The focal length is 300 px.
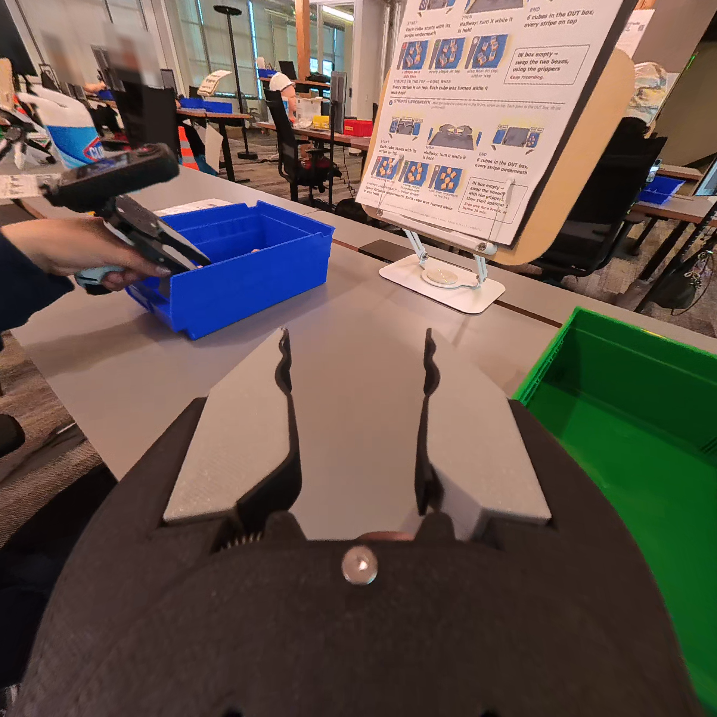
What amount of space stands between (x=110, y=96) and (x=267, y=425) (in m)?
6.92

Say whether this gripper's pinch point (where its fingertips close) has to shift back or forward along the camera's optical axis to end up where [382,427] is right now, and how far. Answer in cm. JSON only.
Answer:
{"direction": "forward", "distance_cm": 17.9}

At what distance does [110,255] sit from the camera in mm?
343

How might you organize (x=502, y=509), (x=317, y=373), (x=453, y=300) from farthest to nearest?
(x=453, y=300), (x=317, y=373), (x=502, y=509)

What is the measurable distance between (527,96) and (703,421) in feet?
1.42

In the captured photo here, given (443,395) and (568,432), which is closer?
(443,395)

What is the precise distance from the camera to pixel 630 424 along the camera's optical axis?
36.0 centimetres

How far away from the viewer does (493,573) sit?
0.160ft

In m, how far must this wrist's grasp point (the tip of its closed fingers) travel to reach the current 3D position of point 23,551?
0.49

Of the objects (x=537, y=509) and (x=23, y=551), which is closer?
(x=537, y=509)

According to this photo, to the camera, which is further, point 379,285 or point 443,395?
point 379,285

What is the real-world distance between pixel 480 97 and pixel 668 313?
9.200 feet

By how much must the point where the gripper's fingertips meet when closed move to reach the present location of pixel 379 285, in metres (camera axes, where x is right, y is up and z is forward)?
(0.041, 0.127, 0.433)

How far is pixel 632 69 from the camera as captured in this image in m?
0.32

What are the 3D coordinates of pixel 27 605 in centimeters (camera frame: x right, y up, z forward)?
(-30.9, -23.0, 28.1)

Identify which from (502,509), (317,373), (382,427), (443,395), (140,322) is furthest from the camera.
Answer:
(140,322)

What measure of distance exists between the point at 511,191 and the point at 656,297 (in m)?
2.11

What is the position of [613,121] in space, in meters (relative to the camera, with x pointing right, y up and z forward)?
(0.285, 0.265, 0.336)

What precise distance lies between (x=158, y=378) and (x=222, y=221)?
0.35 meters

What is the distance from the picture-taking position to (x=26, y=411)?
1180mm

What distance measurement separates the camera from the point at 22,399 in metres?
1.22

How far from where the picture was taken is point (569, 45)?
344mm

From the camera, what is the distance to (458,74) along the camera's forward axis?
0.42 metres

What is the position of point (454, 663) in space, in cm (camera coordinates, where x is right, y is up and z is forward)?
(1.3, -4.1, 4.0)

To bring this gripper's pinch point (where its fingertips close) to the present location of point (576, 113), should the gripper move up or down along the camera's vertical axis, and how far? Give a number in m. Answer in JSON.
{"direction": "up", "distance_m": 0.272}

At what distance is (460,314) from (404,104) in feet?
1.13

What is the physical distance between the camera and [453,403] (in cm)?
8.9
